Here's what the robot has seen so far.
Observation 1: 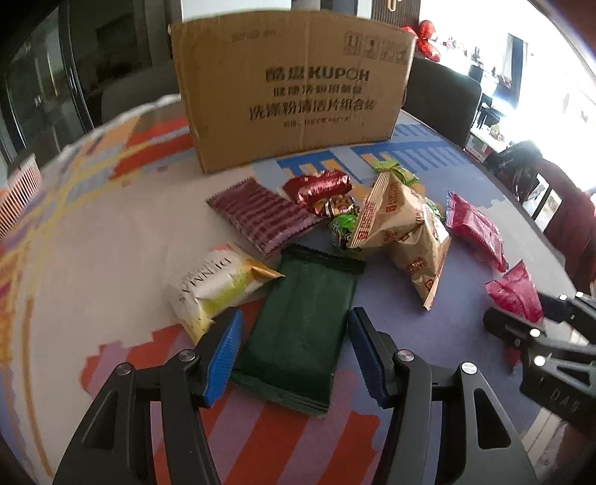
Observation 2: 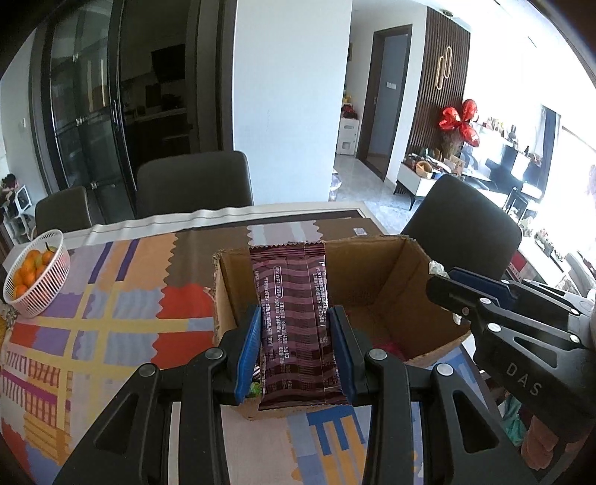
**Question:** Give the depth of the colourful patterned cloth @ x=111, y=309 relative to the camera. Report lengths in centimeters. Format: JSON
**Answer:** {"estimate_cm": 31.2}

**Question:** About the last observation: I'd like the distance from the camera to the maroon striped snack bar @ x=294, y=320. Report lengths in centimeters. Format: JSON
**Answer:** {"estimate_cm": 11.3}

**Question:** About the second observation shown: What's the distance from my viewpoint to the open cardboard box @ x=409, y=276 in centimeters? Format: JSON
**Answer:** {"estimate_cm": 27.2}

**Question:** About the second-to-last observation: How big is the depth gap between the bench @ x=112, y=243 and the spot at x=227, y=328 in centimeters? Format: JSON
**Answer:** {"estimate_cm": 6.6}

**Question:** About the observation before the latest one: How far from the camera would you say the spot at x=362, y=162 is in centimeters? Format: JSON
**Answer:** {"estimate_cm": 22.0}

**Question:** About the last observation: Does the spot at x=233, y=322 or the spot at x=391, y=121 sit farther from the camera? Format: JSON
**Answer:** {"estimate": "spot at x=391, y=121"}

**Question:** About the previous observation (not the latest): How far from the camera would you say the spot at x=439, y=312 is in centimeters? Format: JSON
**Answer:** {"estimate_cm": 12.7}

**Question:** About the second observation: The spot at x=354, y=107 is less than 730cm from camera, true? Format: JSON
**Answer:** {"estimate": true}

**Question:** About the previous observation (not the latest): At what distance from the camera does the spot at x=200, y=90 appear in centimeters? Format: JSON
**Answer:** {"estimate_cm": 13.2}

